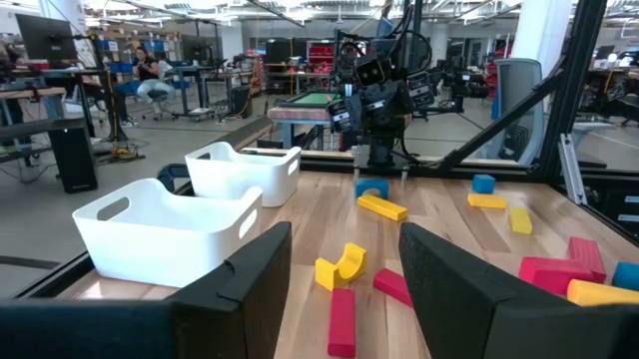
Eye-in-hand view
What left/right and up/down correction puts the red bar at (584, 253) dead ahead of the jaws? Use centimetres. Leave out the unit. Use signs: + is left and down.
=> (-30.6, 15.7)
how far in front of the tool tip is the red bar at (584, 253), along the approach
Use centimetres. Leave out the unit.
=> 23.8
Tell the distance of the fingers tips to the red block at (342, 300). Use centimetres. Leave out the unit.
=> 24.3
